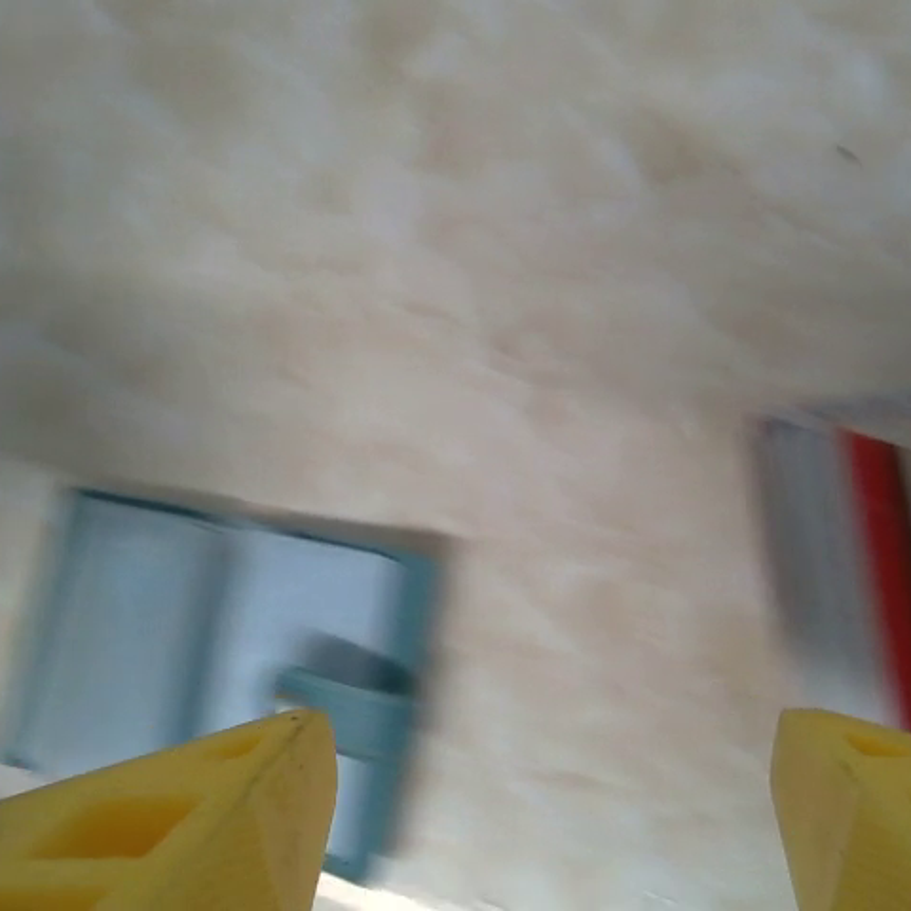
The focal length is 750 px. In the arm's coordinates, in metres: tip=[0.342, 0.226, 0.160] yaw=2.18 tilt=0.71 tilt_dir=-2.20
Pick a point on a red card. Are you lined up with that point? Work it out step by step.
Red card: at (891, 589)
Going straight down, the gripper lands at: (679, 673)
Gap right in the image ~ 0.063 m
Gap up in the image ~ 0.024 m
Image right, in the arm's axes = (cos(yaw), sin(yaw)) = (cos(2.18), sin(2.18)) = (-0.572, 0.820)
Image up, in the arm's axes = (-sin(yaw), cos(yaw)) = (-0.820, -0.572)
Move = gap right * image right + gap up * image up = 0.063 * (-0.572, 0.820) + 0.024 * (-0.820, -0.572) = (-0.056, 0.038) m
New position = tip + move = (0.342, 0.226) + (-0.056, 0.038) = (0.286, 0.264) m
Distance to move = sqrt((-0.056)**2 + 0.038**2) = 0.068 m
Lined up (within 0.02 m)? 0.068 >= 0.02, so no
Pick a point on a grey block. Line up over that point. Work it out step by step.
Grey block: at (805, 551)
Going straight down, the gripper lands at: (679, 673)
Gap right in the image ~ 0.040 m
Gap up in the image ~ 0.037 m
Image right, in the arm's axes = (cos(yaw), sin(yaw)) = (cos(2.18), sin(2.18)) = (-0.572, 0.820)
Image up, in the arm's axes = (-sin(yaw), cos(yaw)) = (-0.820, -0.572)
Move = gap right * image right + gap up * image up = 0.040 * (-0.572, 0.820) + 0.037 * (-0.820, -0.572) = (-0.053, 0.012) m
New position = tip + move = (0.342, 0.226) + (-0.053, 0.012) = (0.289, 0.238) m
Distance to move = sqrt((-0.053)**2 + 0.012**2) = 0.054 m
Lined up before the move (within 0.02 m)? 0.054 >= 0.02, so no
